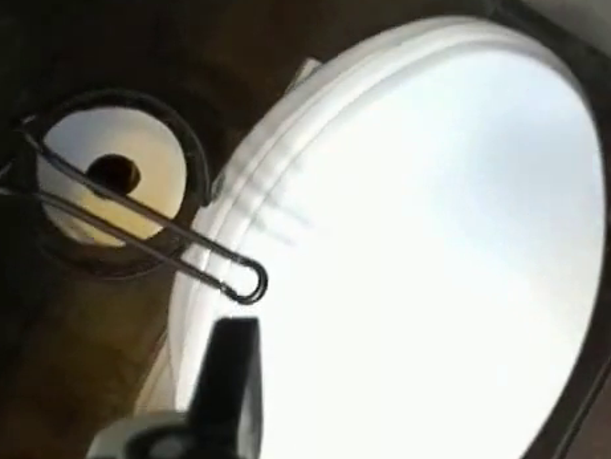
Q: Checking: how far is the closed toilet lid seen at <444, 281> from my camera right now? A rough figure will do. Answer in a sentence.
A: Its depth is about 33 in.
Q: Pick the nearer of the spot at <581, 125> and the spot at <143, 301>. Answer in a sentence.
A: The spot at <581, 125> sits closer.
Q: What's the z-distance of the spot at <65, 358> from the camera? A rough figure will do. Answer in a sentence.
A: It's about 46 in away.
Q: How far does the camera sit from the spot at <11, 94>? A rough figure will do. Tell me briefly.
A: About 45 in.
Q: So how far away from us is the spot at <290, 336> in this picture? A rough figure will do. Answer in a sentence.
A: It's 32 in away.
